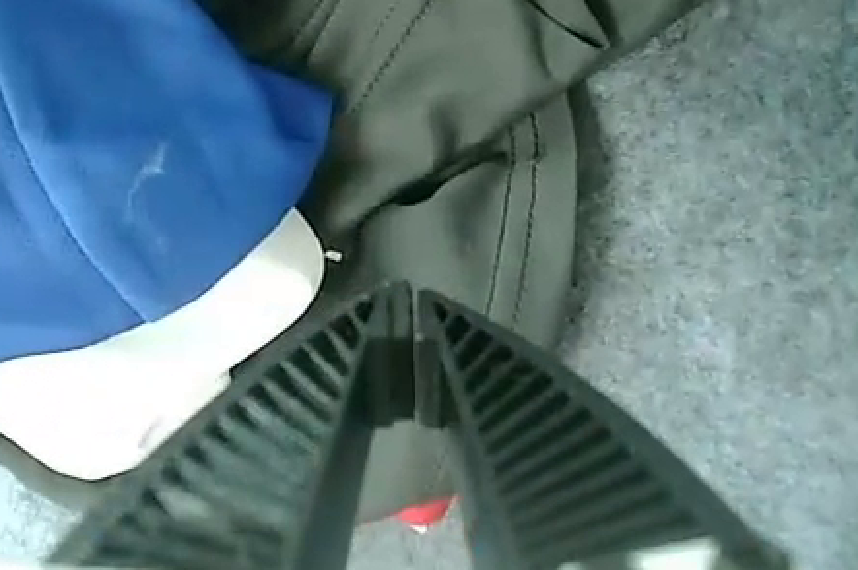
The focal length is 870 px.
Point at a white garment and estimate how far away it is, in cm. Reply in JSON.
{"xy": [90, 410], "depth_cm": 20.0}
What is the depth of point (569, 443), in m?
0.095
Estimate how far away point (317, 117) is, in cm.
20.1
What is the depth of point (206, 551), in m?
0.079
